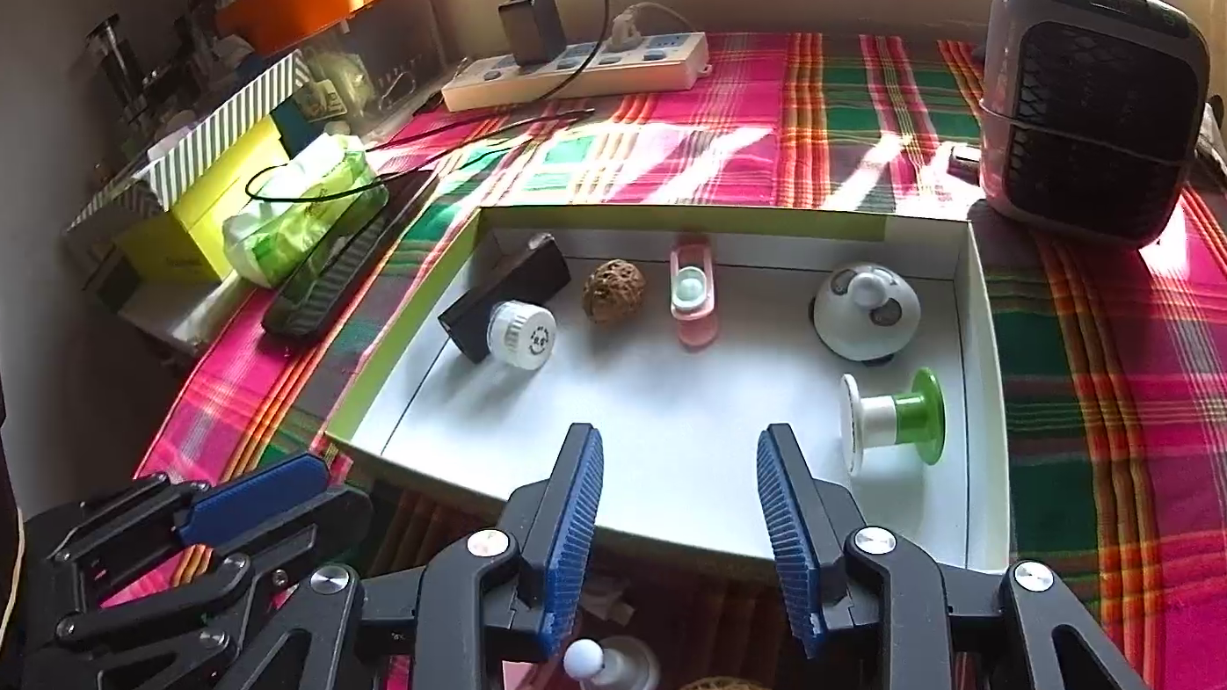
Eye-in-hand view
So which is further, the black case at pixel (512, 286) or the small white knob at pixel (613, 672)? The black case, it's more distant.
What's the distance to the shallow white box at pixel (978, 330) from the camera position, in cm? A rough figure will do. Its depth is about 18 centimeters.
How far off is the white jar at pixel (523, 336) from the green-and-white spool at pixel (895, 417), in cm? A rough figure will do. About 15 centimeters.
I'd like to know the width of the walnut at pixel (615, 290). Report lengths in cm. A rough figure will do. About 3 centimeters.
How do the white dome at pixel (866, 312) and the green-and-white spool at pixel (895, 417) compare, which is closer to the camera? The green-and-white spool is closest.
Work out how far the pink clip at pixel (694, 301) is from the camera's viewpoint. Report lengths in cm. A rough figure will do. The pink clip at pixel (694, 301) sits about 21 centimeters away.
